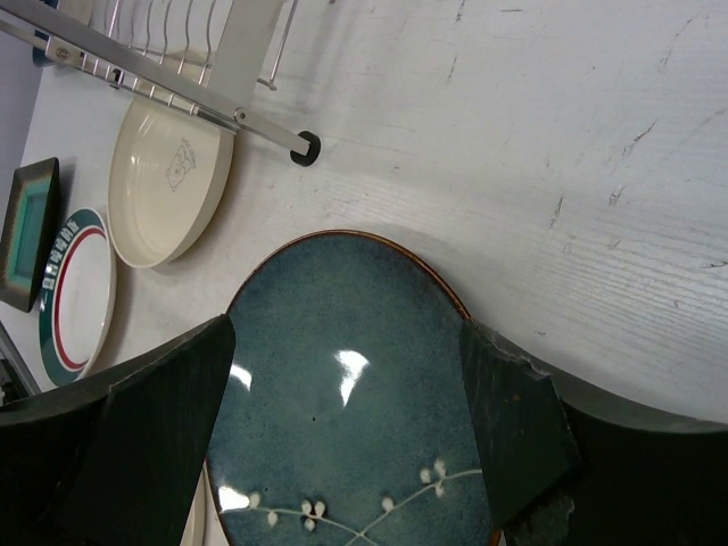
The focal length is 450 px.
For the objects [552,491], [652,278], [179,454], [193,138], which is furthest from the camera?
[193,138]

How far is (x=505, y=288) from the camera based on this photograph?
0.700ft

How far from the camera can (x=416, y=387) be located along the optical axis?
224 millimetres

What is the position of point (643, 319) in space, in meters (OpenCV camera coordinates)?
(0.112, 0.016, 0.177)

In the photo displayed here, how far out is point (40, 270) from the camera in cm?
58.4

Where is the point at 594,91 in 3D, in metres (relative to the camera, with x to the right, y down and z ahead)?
(0.104, -0.085, 0.199)

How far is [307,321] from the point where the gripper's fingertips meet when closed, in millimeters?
131

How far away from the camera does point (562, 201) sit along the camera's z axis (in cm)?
20.2

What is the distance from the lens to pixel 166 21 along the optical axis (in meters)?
0.467

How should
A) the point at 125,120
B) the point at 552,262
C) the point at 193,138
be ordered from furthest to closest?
the point at 125,120
the point at 193,138
the point at 552,262

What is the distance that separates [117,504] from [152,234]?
395 mm

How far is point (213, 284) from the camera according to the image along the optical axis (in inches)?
14.38

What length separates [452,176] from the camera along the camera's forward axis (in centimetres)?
23.9

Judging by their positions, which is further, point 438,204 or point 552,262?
point 438,204

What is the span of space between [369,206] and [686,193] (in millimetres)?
159

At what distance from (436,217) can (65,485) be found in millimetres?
205

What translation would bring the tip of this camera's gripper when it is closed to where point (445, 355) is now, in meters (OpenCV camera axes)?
(0.044, 0.019, 0.060)

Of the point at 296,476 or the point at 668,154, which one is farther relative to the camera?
the point at 296,476

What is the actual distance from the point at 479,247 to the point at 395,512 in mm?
140

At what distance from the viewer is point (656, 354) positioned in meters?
0.173

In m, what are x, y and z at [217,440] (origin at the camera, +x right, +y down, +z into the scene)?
(-0.099, 0.108, 0.298)

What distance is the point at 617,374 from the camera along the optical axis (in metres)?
0.180

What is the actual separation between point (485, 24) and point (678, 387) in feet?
0.653

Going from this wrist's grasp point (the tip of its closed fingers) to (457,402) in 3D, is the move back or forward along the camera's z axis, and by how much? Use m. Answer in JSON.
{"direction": "forward", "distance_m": 0.054}

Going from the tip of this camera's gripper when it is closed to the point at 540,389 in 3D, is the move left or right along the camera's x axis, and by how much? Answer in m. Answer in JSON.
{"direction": "right", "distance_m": 0.041}

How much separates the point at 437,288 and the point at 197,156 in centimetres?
28.8

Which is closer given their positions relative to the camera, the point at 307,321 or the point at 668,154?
the point at 668,154
